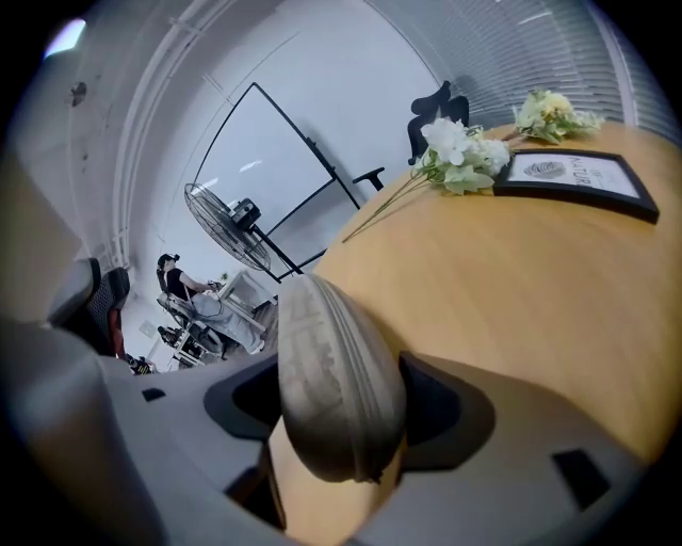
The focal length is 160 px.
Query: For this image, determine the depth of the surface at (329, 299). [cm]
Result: 9.1
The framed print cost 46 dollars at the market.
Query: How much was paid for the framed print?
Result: The framed print cost 46 dollars.
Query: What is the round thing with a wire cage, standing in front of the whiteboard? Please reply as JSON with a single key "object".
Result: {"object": "fan"}
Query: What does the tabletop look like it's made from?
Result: Light-coloured wood or wood laminate
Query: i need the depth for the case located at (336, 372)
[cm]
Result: 6.0
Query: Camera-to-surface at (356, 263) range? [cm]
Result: 23.9
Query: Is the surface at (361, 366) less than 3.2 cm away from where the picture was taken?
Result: no
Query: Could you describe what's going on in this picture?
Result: A gripper is holding a beige zippered item above a wooden table, where some artificial-looking flowers and a black-framed print are lying. Behind it is a white room with a whiteboard and window blinds. A person in a dark top and cap sits in a chair near a small white table.
